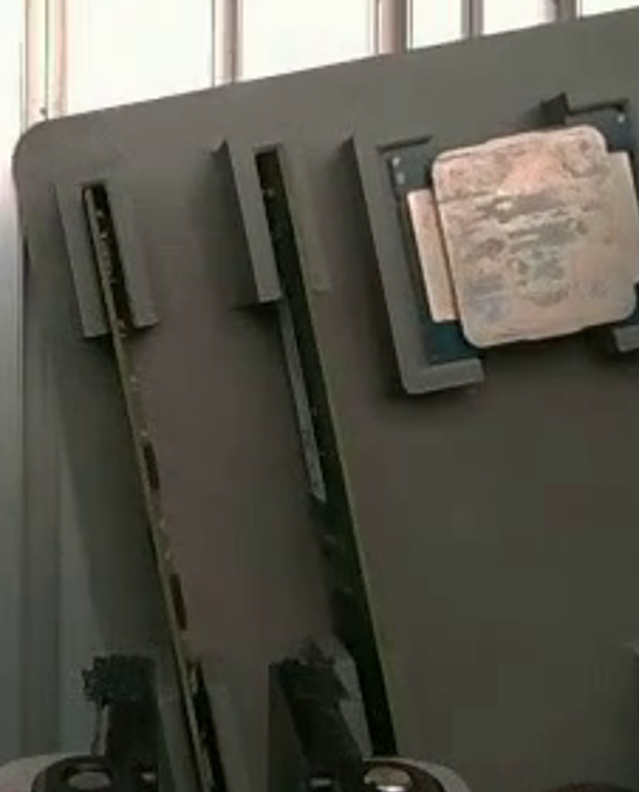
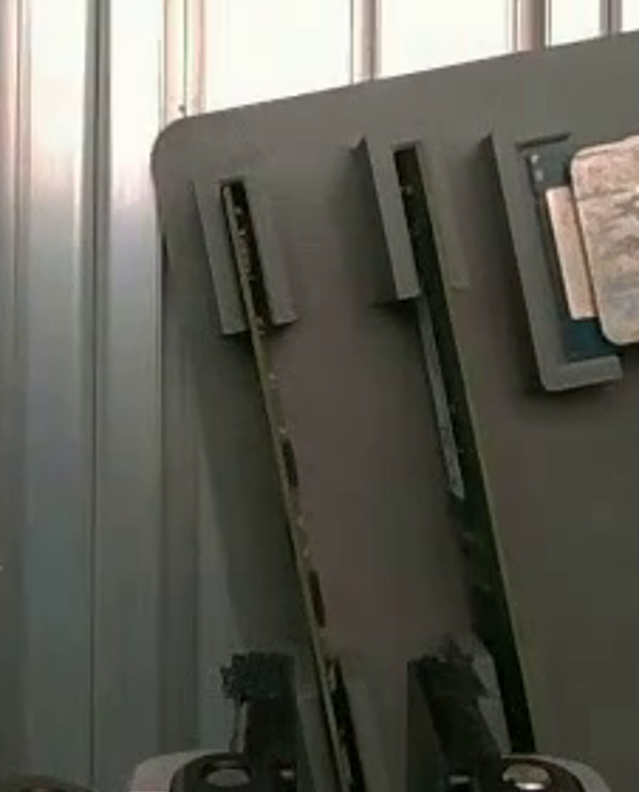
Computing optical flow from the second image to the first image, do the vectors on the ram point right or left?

left

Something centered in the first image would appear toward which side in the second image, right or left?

right

